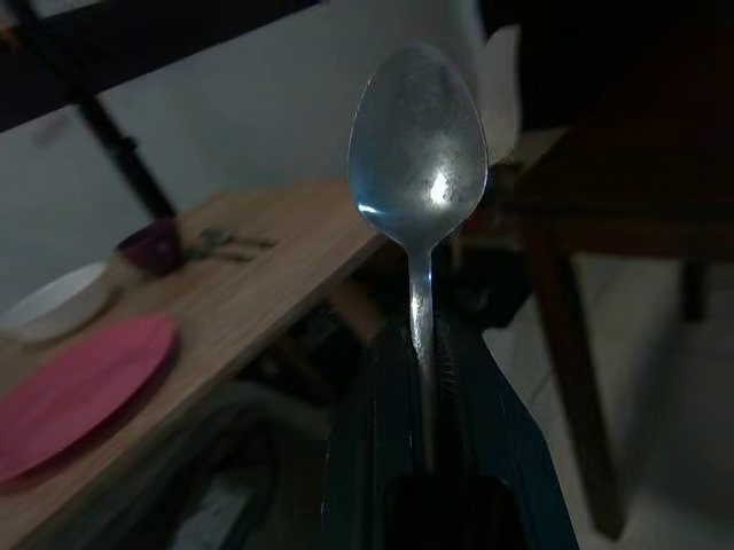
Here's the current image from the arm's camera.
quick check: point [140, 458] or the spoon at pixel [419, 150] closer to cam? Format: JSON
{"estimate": "spoon at pixel [419, 150]"}
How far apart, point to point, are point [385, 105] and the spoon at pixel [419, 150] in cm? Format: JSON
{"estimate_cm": 1.7}
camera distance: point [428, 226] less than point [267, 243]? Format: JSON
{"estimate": true}
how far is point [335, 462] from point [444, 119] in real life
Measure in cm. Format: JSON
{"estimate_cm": 9.0}
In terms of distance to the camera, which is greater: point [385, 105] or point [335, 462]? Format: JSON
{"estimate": "point [385, 105]"}
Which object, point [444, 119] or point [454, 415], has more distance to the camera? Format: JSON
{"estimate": "point [444, 119]"}
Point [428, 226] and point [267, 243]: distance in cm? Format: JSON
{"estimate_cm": 53.0}
